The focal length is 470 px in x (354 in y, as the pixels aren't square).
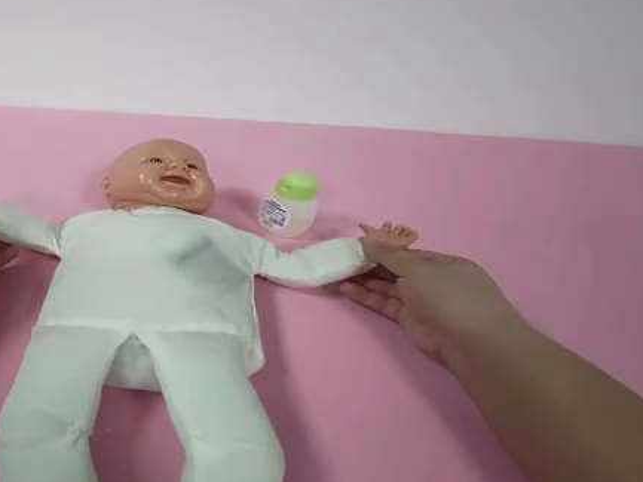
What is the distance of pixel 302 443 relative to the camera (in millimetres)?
356

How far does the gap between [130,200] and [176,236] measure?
72 millimetres

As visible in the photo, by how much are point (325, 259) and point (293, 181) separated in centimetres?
10.9

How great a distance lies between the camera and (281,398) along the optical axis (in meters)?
0.375

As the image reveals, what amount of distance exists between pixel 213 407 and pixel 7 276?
0.228 metres

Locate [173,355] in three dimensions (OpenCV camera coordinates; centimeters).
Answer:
(-8.7, 9.5, 29.8)

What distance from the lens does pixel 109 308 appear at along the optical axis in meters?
0.318

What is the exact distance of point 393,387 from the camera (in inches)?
16.08

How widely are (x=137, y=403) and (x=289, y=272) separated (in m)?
0.187

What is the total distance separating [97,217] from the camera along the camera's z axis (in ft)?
1.335

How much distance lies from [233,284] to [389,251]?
125 millimetres

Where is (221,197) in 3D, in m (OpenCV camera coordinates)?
(-0.108, -0.063, 0.559)

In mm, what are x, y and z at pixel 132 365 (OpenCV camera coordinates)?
(-120, 113, 315)

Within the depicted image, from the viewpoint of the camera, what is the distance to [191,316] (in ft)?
1.099

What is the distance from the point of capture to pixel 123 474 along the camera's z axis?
0.293 metres

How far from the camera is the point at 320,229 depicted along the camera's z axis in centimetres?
60.8

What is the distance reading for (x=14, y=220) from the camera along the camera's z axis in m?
0.370

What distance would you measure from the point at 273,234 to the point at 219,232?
11.3 cm
